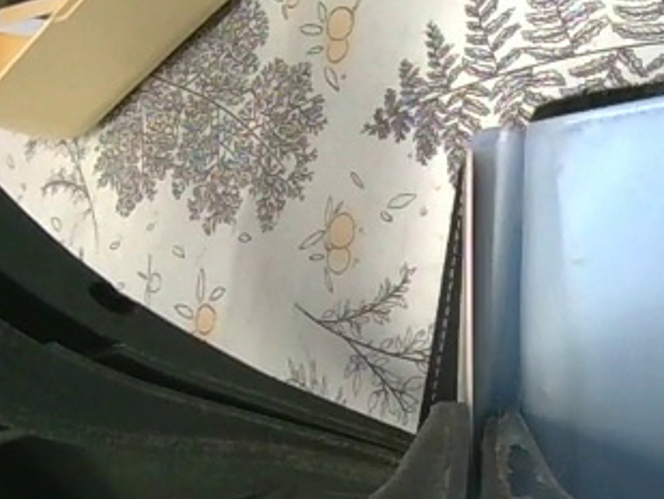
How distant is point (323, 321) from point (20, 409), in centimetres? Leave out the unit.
10.2
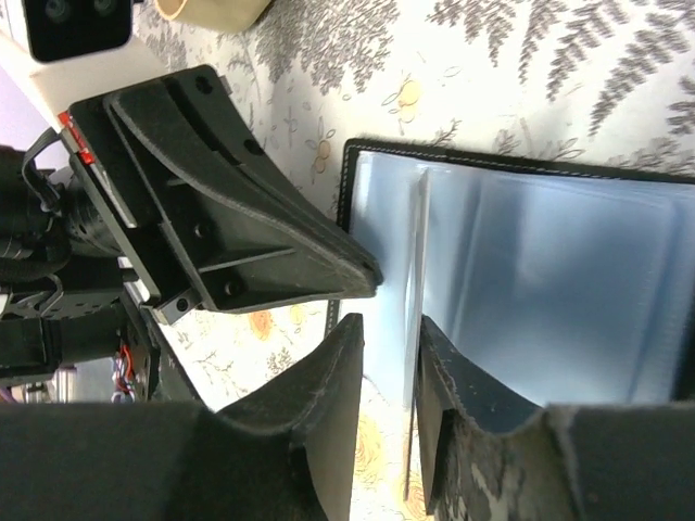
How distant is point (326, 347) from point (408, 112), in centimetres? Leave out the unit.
11.4
